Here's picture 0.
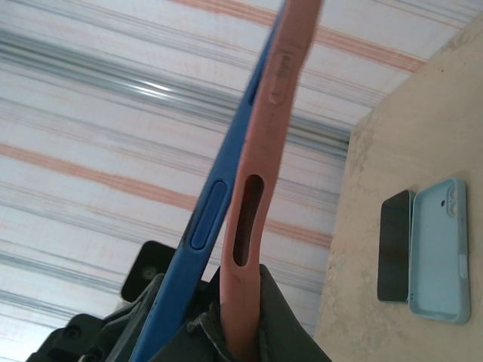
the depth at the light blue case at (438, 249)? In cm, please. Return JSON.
{"estimate_cm": 32.4}

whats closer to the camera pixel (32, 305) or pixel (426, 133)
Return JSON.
{"estimate": "pixel (426, 133)"}

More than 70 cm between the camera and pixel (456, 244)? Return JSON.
{"estimate": false}

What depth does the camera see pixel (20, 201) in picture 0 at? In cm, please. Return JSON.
{"estimate_cm": 67.2}

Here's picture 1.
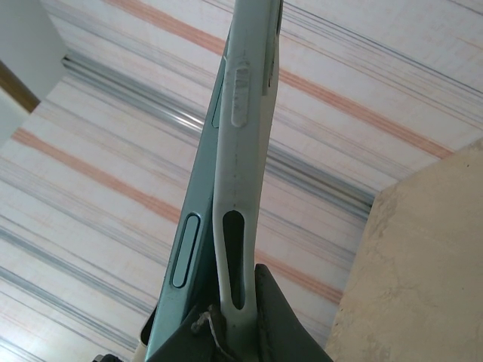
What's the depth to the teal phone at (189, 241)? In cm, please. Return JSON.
{"estimate_cm": 8.7}

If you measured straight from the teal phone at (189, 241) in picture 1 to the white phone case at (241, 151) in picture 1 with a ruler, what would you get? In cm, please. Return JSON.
{"estimate_cm": 3.2}

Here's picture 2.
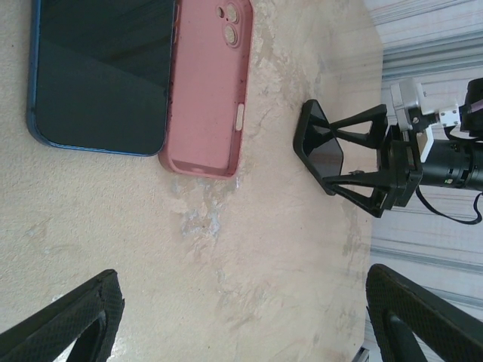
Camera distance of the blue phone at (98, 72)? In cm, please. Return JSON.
{"estimate_cm": 14.6}

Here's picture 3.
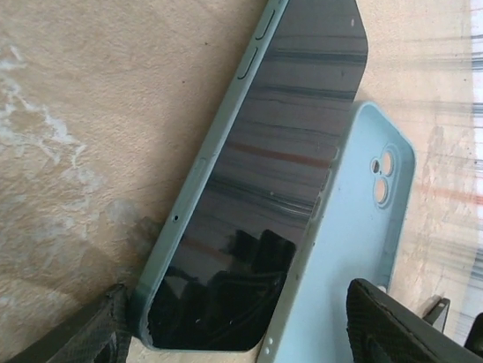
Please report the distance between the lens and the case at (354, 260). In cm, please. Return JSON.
{"estimate_cm": 20.3}

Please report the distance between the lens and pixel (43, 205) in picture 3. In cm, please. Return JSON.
{"estimate_cm": 7.7}

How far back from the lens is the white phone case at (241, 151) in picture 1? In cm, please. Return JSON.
{"estimate_cm": 7.5}

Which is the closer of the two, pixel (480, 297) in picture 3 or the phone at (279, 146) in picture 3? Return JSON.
{"estimate": "phone at (279, 146) in picture 3"}

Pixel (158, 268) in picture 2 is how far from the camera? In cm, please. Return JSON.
{"estimate_cm": 19.0}

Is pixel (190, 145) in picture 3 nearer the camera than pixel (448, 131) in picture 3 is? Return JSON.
{"estimate": true}

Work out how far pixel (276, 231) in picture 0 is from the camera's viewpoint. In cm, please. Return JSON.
{"estimate_cm": 70.5}

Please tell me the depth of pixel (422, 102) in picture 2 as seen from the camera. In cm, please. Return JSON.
{"estimate_cm": 28.8}

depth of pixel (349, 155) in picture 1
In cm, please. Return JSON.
{"estimate_cm": 67.3}

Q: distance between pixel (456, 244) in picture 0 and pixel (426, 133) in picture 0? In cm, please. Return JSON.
{"estimate_cm": 17.8}

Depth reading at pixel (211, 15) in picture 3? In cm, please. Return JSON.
{"estimate_cm": 10.4}

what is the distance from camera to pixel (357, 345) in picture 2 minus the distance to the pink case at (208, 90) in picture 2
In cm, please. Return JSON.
{"estimate_cm": 41.9}

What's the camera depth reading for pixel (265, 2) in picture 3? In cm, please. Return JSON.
{"estimate_cm": 12.1}

